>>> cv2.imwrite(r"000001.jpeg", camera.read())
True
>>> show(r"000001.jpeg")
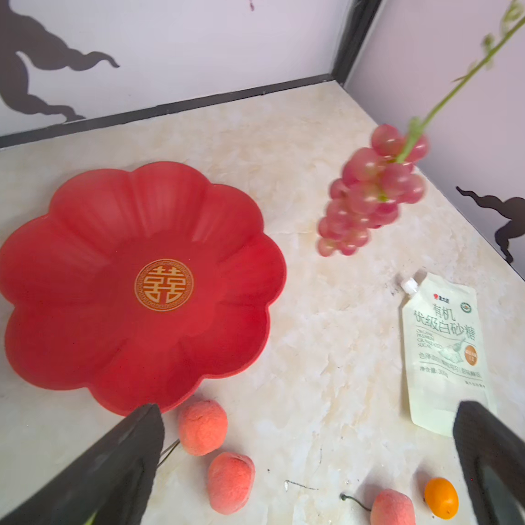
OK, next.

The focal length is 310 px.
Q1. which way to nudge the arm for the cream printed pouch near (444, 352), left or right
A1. Right

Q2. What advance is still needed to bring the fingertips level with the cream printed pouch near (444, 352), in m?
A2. 0.250 m

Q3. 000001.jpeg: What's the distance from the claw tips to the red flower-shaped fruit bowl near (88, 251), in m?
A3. 0.327 m

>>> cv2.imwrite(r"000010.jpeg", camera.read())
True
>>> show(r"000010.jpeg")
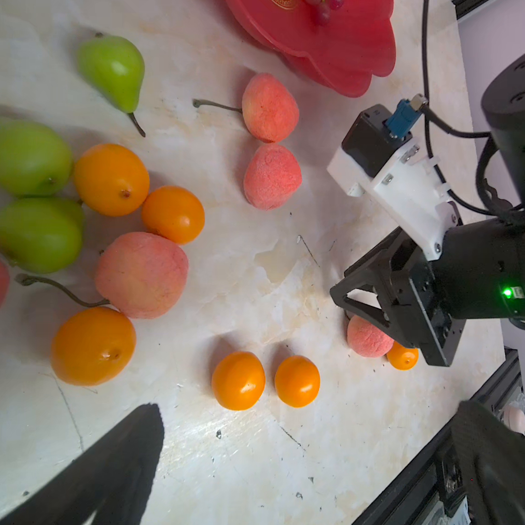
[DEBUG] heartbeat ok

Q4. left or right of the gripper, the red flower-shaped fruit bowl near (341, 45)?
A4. Right

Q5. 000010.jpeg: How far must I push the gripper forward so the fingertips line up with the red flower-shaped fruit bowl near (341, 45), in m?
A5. 0.305 m

